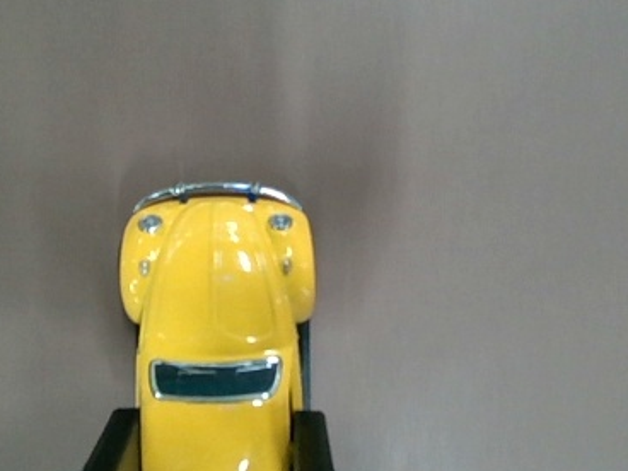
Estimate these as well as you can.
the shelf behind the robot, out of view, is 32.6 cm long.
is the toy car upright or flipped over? it's upright, with its roof facing the camera.
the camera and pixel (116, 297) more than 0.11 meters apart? yes
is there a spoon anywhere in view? no, there's no spoon
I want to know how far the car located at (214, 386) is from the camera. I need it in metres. 0.145
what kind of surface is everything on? a plain, greyish surface
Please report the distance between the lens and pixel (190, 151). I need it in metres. 0.165
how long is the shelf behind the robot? 32.6 cm
